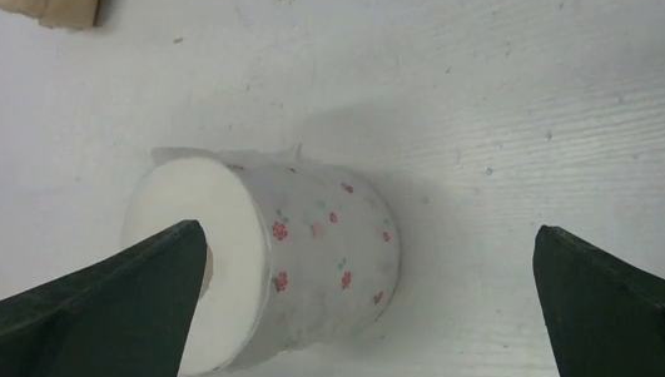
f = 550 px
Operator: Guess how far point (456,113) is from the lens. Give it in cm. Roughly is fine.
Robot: Approx. 31 centimetres.
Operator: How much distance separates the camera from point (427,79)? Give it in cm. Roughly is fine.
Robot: Approx. 32 centimetres.
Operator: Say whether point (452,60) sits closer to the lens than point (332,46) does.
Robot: Yes.
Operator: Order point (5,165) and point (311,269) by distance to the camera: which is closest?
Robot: Point (311,269).
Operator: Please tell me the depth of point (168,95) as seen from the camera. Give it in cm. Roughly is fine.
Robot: Approx. 48 centimetres.
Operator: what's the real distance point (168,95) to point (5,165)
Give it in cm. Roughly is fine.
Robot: Approx. 31 centimetres.
